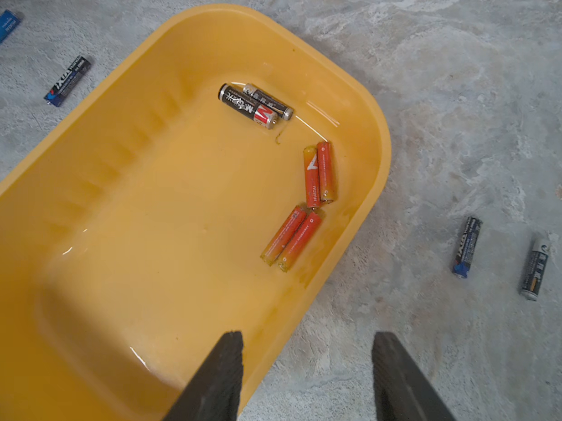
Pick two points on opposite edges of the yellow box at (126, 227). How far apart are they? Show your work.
Physical size ≈ 17.7 cm
Edges: (40, 143), (269, 367)
Apparent size = sqrt((269 - 40)^2 + (367 - 143)^2) = 320 px
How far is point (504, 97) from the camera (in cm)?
27.0
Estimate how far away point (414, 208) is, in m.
0.241
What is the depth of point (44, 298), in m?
0.209
